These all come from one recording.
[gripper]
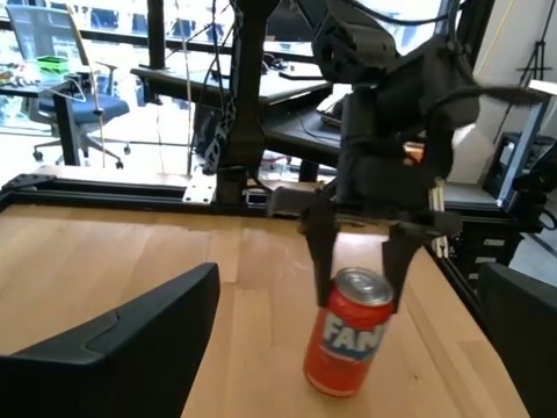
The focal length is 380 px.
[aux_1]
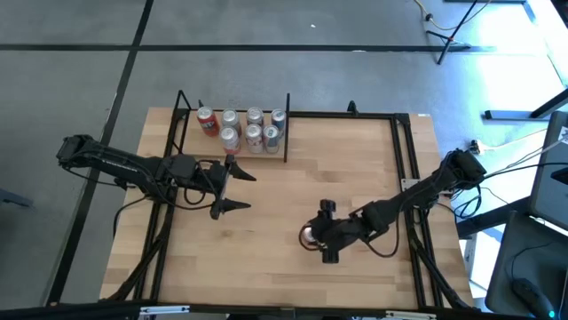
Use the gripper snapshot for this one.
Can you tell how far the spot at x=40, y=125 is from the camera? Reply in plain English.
From the lens, the spot at x=40, y=125 is about 3257 mm away.
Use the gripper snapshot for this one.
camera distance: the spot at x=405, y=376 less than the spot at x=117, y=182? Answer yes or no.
Yes
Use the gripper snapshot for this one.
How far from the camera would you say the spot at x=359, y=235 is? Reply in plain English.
The distance between the lens and the spot at x=359, y=235 is 665 mm.
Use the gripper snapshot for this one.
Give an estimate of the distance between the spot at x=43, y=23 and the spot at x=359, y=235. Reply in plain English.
The actual distance between the spot at x=43, y=23 and the spot at x=359, y=235 is close to 3131 mm.
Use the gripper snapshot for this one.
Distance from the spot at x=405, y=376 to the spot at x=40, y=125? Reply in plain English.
Measured point to point, the spot at x=40, y=125 and the spot at x=405, y=376 are 3653 mm apart.
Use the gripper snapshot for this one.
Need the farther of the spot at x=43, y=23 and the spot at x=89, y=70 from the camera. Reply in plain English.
Of the spot at x=43, y=23 and the spot at x=89, y=70, the one farther from the camera is the spot at x=43, y=23.
